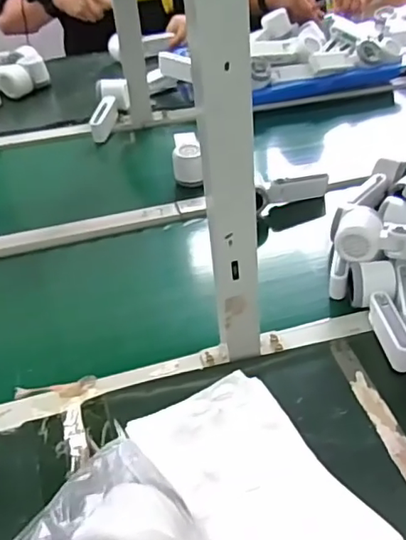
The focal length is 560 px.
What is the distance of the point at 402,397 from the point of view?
0.594 m

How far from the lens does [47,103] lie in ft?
4.520

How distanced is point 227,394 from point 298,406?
3.75 inches

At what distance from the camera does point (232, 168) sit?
507mm

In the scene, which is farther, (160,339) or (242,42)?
(160,339)

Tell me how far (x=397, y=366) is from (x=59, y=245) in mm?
535

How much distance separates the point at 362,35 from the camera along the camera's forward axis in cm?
129.7

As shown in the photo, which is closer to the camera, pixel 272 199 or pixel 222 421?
pixel 222 421

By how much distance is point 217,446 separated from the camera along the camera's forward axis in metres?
0.496

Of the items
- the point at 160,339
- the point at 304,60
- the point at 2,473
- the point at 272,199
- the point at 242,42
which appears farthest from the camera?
the point at 304,60

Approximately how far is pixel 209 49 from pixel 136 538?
348mm

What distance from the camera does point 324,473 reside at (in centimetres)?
49.2

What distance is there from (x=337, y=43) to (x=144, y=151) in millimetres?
477

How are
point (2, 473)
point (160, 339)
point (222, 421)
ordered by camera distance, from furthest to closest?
point (160, 339)
point (2, 473)
point (222, 421)

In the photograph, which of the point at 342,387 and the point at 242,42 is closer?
the point at 242,42

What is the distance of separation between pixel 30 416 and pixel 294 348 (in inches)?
12.28

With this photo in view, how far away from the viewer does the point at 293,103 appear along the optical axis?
49.40 inches

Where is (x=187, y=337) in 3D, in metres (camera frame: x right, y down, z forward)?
(-0.018, 0.087, 0.706)

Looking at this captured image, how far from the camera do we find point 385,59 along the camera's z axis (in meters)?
1.251

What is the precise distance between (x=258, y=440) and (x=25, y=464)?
0.251 metres

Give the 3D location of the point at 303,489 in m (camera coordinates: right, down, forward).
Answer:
(0.091, 0.199, 0.476)

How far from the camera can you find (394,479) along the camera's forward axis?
519 millimetres

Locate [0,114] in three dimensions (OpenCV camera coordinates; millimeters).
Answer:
(-427, -322, 1334)
